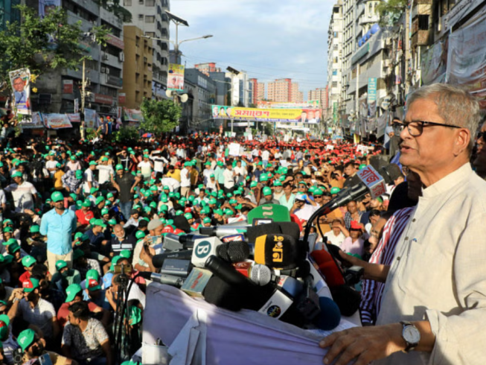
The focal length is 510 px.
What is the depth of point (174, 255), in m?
2.439
